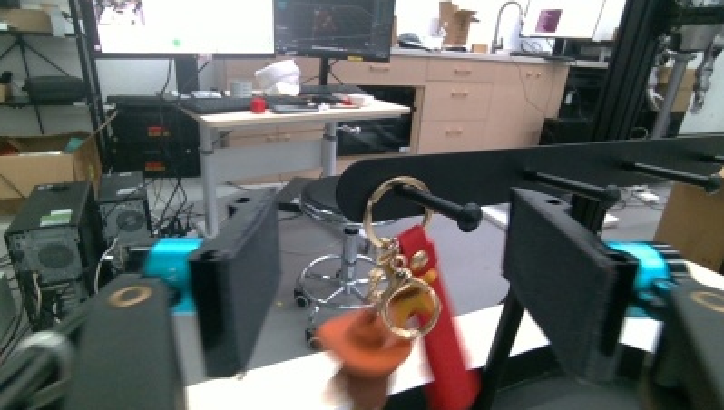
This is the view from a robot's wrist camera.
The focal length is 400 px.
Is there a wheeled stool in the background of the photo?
Yes, a stool with a wheeled metal base stands in the background.
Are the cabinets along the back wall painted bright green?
No, they are light brown.
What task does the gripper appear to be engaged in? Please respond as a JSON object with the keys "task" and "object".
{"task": "hanging an item on a hook or removing it from one", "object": "keychain"}
Find the depth of the black rack at <552, 167>. [feet]
0.6 feet
